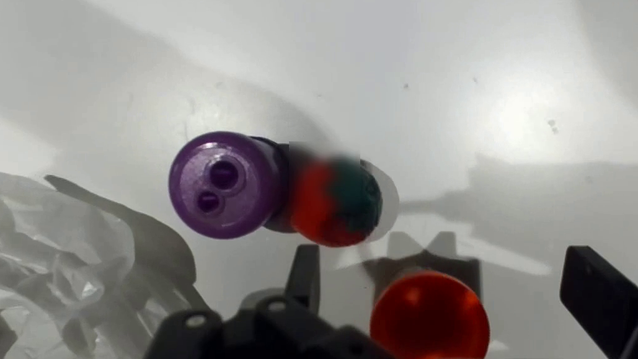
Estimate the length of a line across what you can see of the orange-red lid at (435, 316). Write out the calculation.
Real size: about 4.8 cm
Edges: (370, 325), (484, 311)
Apparent size = sqrt((484 - 370)^2 + (325 - 311)^2) = 115 px
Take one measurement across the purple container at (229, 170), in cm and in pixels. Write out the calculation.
Real size: about 4.4 cm
Edges: (228, 132), (228, 238)
Apparent size = 238 - 132 = 106 px
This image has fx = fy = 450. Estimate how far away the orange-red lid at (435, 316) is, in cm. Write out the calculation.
Distance from the camera = focal length * real size / apparent size = 450 * 4.8 / 115 = 18.8 cm
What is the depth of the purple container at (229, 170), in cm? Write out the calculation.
Distance from the camera = focal length * real size / apparent size = 450 * 4.4 / 106 = 18.7 cm
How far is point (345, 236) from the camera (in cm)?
20.5
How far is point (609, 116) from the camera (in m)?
0.233
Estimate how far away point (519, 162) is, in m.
0.238
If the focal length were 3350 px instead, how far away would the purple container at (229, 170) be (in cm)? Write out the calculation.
Distance from the camera = focal length * real size / apparent size = 3350 * 4.4 / 106 = 139.1 cm
